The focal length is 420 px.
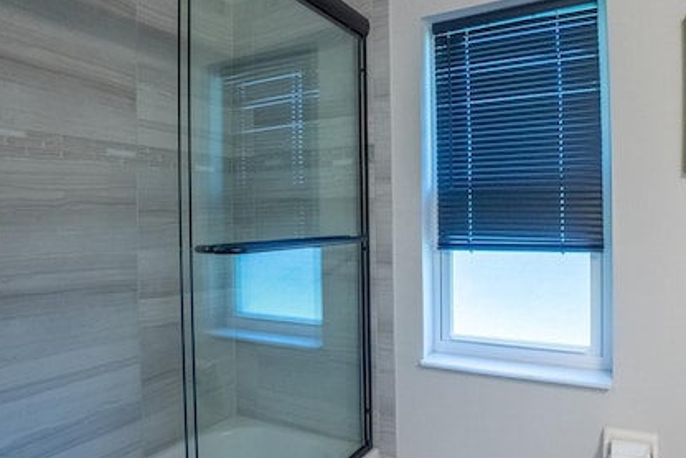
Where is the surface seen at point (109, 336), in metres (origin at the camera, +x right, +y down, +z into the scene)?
(-0.80, 0.38, 1.66)

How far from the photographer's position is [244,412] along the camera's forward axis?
1.70 m

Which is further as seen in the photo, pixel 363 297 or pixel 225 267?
pixel 363 297

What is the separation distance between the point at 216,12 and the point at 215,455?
4.60 feet

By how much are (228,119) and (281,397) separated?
111 centimetres

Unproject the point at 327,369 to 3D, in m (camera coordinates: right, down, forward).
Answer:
(-0.05, 0.58, 1.81)

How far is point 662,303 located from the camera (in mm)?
1185

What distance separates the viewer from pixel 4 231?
4.65 feet

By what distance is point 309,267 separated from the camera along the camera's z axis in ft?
5.77

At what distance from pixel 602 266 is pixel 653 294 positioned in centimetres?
19

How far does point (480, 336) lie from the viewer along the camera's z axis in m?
1.62

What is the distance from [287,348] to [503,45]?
4.77 ft

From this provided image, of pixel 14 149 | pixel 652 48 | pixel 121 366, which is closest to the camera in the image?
pixel 652 48

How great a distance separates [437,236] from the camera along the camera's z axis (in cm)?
165

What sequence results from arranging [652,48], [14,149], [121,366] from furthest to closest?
[121,366] → [14,149] → [652,48]

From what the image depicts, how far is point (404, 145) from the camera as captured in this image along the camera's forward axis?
1.67 m

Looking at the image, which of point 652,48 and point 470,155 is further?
point 470,155

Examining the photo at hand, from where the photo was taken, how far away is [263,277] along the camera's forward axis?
1638 millimetres

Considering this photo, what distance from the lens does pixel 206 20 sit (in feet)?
4.48

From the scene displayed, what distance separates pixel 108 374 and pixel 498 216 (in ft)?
4.92

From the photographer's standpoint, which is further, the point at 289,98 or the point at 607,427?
the point at 289,98

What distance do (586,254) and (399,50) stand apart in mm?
1059

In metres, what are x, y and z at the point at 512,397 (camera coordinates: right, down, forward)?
(0.61, 0.60, 1.45)
